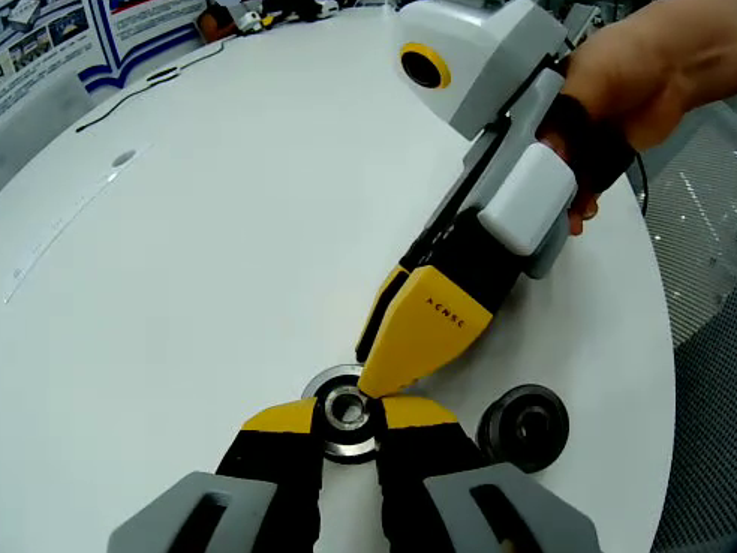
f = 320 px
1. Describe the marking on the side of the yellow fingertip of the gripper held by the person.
Small black capital letters
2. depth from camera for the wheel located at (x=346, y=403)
Depth: 13 centimetres.
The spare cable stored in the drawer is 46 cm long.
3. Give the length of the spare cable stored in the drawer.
The spare cable stored in the drawer is 46 cm long.
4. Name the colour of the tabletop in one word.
White
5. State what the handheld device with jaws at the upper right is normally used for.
Gripping and picking up objects
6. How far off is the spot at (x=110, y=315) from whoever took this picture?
Depth: 17 centimetres.
